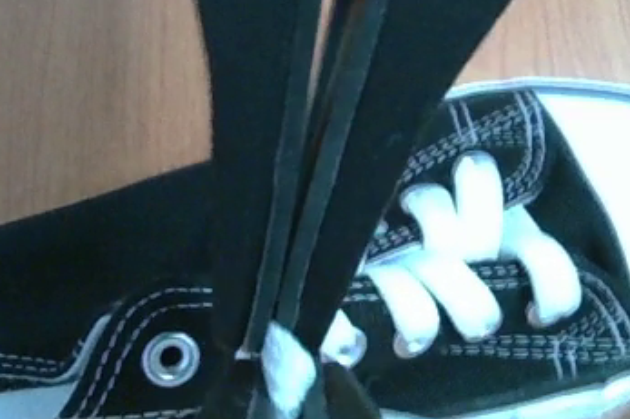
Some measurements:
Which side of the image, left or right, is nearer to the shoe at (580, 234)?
Right
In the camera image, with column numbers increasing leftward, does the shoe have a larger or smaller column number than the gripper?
Smaller
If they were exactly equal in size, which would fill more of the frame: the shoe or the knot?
The knot
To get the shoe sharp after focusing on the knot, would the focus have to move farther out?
Yes
